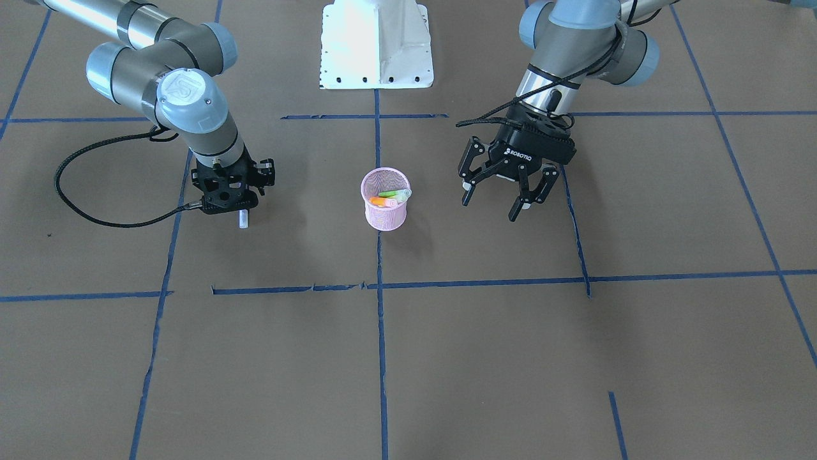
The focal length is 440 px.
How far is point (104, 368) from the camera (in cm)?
75.5
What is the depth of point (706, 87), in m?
1.07
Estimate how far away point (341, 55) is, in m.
1.05
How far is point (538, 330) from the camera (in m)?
0.81
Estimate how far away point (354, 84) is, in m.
1.02
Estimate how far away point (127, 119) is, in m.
0.96
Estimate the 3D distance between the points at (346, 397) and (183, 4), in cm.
103.7
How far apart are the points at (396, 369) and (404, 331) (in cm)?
6.8
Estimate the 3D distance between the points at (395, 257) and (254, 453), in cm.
40.7
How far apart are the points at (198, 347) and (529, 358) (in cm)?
58.8
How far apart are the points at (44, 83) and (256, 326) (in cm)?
76.9
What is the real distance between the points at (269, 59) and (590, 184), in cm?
79.3
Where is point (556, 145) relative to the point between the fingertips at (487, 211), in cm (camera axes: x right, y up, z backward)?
6.0, 7.4, 15.6
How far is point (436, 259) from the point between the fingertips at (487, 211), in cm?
19.0
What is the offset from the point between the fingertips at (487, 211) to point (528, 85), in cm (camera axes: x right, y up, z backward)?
3.5, 16.2, 11.4
